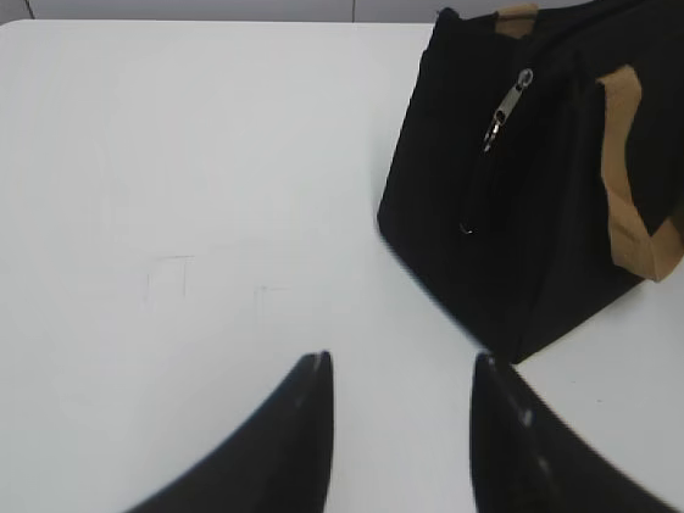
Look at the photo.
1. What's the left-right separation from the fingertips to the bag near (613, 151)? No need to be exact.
4 in right, more or less.
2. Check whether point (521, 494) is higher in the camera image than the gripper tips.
No.
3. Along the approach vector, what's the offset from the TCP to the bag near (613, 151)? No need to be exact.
Approx. 8 in.
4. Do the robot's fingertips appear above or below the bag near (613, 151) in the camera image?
The robot's fingertips appear below the bag near (613, 151) in the camera image.
